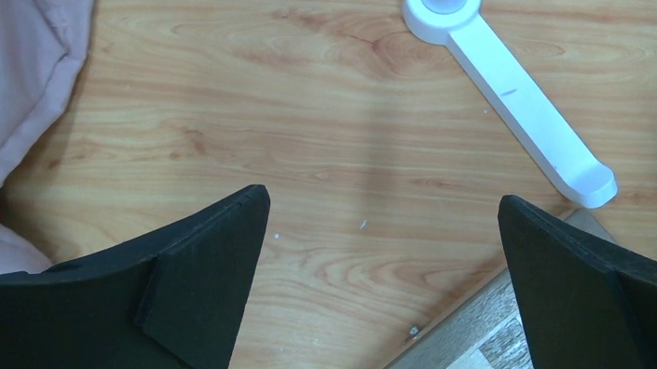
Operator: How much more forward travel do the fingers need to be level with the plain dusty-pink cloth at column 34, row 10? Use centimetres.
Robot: 20.5 centimetres
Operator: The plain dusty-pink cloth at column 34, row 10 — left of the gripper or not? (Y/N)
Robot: Y
